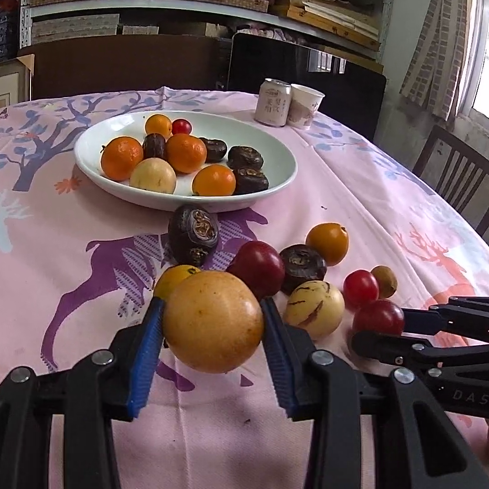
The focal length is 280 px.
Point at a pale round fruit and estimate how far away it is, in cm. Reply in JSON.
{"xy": [214, 317], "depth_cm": 10.2}
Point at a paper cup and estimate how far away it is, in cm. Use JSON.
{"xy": [305, 98], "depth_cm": 48.7}
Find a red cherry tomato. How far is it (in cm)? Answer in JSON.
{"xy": [383, 317], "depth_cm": 15.4}
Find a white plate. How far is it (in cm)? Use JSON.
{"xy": [279, 164], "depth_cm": 32.6}
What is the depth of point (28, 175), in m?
0.281
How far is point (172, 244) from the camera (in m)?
0.203
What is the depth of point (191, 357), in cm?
10.3
